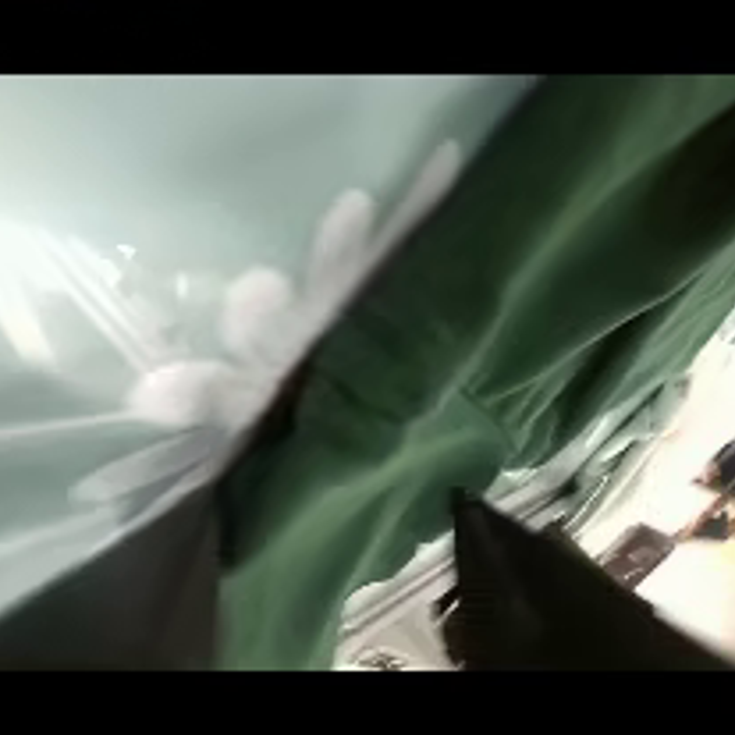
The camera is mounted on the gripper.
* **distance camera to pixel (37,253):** 98 millimetres
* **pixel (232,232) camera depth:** 123 millimetres
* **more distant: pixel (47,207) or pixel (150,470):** pixel (150,470)
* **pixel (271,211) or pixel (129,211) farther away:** pixel (271,211)
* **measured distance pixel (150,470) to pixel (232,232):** 54 millimetres
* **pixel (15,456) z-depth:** 122 millimetres
